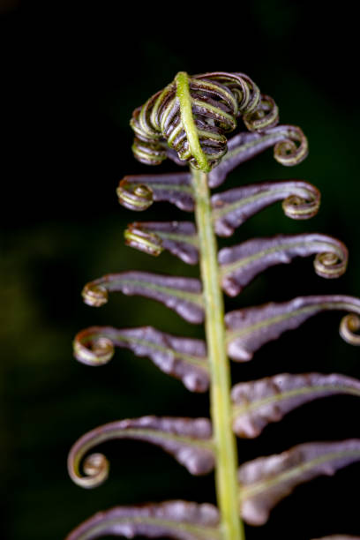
<question>What would a ruler say the spiral coil @ [205, 119] is, lengthwise?</question>
<answer>0.028 metres</answer>
